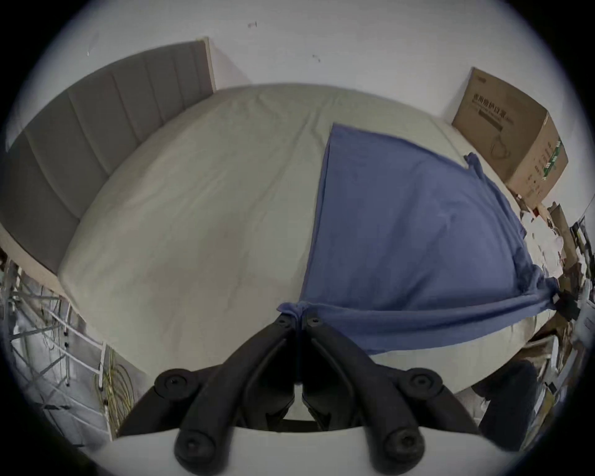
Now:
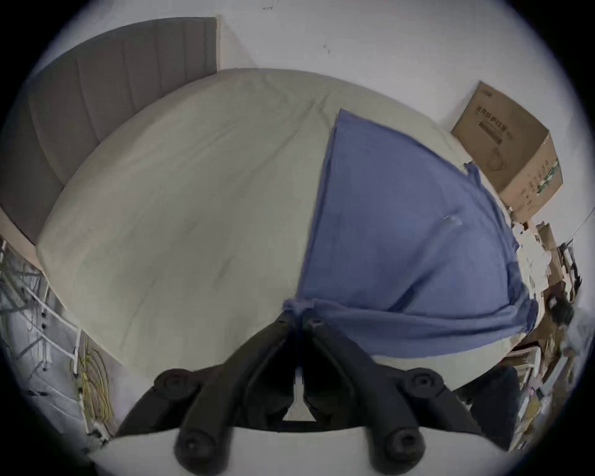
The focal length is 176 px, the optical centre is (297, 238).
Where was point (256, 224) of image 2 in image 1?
[258, 257]
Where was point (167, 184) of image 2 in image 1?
[177, 223]
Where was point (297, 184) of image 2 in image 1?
[293, 214]
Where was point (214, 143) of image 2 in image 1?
[215, 177]
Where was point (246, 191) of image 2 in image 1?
[247, 226]
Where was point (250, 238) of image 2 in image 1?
[254, 270]
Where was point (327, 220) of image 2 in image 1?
[321, 247]
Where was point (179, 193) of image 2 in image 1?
[189, 231]
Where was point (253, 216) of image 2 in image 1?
[254, 249]
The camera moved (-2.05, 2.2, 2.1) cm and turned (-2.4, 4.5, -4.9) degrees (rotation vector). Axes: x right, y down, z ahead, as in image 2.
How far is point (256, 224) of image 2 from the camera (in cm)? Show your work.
Match in image 1: (258, 257)
Lens distortion: small
Without the rotation = (258, 257) rotated by (2.4, -4.5, 4.9) degrees = (242, 246)
Shift in y = 246 - 224 = 22 px
Pixels from centre = 246 - 238 = 8 px
Depth = (focal length × move down - pixels from centre × move ahead) / shift = (176 × 2.2 - 8 × 2.1) / 22 = (387.2 - 16.8) / 22 = 370.4 / 22 = 16.8 cm
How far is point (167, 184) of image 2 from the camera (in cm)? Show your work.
Match in image 1: (177, 223)
Lens distortion: too large to triangulate
Estimated depth ≈ 17.5 cm
